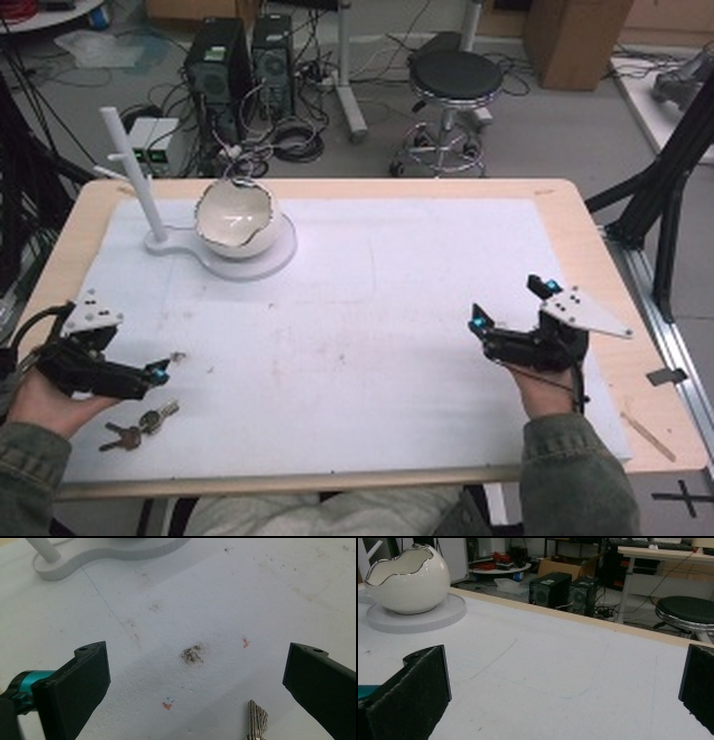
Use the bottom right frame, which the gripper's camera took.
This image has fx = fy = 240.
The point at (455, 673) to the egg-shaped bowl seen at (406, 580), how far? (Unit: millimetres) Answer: 174
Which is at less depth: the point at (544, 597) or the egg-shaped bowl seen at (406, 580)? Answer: egg-shaped bowl seen at (406, 580)
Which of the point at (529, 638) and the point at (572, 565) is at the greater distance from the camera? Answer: point at (572, 565)
